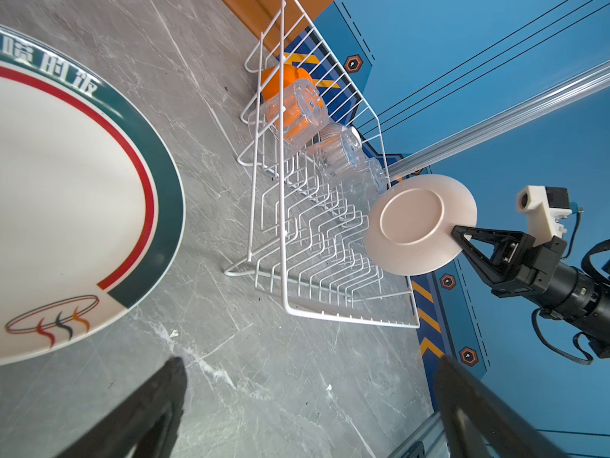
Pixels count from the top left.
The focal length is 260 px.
### Who's farther from the camera here, point (450, 307) or the teal plate located at (165, 199)?
Point (450, 307).

### I need the actual distance from point (149, 303) to point (498, 146), not the on-screen one. Measure in m.
Around 0.986 metres.

### Tell me the distance from the camera to point (207, 395). Measure in m.
Around 0.248 metres.

### How far is it from point (289, 386) over to the teal plate located at (165, 199), in m?
Around 0.253 metres.

### Give me the range from the camera to point (498, 146). Measure in m.
Around 0.791 metres.

### Could you estimate how far point (149, 303) is from the camera, in m?
Around 0.232 metres.

